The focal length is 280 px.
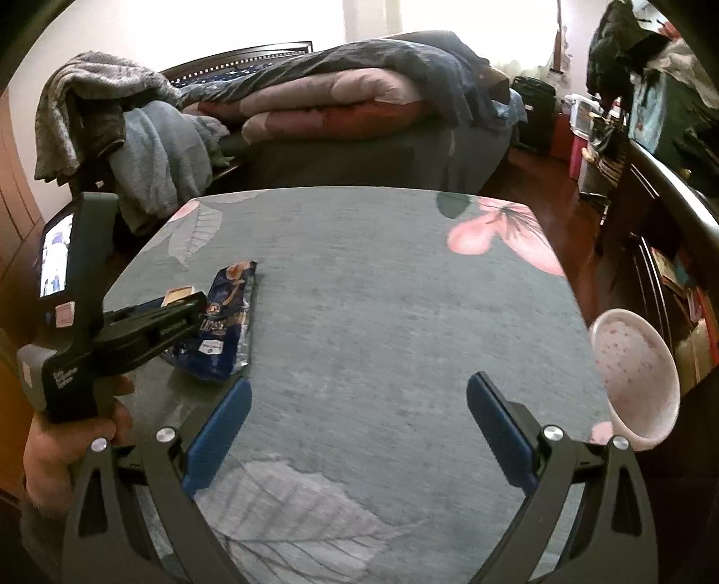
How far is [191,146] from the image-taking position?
56.0 centimetres

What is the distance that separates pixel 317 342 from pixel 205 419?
0.132 m

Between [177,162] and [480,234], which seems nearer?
[480,234]

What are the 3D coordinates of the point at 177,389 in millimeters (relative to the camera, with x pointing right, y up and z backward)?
(-148, -73, -178)

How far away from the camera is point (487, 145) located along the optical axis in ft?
3.016

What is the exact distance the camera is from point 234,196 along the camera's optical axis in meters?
0.395

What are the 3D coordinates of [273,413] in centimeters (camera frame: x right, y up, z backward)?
(-5.8, -7.7, -16.6)

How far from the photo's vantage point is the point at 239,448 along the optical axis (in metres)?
0.149

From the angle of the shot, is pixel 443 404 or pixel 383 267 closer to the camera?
pixel 443 404

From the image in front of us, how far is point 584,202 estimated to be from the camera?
1.380 meters

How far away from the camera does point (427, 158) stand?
1.734 ft

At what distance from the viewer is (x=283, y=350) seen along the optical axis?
200 millimetres

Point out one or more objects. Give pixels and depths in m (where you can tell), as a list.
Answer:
- tray (180, 294)
- wrapper (229, 314): 0.200 m
- pink speckled bin (638, 373)
- bed (360, 103): 0.473 m
- chair (148, 148): 0.458 m

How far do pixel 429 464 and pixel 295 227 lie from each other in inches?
10.84

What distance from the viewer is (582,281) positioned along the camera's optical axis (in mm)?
920

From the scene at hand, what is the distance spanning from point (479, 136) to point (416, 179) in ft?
1.625

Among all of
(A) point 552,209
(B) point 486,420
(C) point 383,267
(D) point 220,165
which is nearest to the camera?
(B) point 486,420

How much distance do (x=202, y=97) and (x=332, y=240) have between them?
109.1cm
